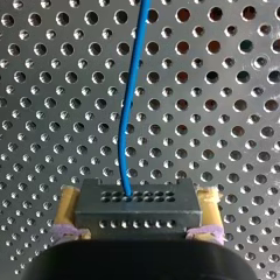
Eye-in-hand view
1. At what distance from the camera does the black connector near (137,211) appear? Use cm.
11.3
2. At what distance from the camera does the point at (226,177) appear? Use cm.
27.0
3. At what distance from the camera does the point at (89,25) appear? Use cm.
23.3
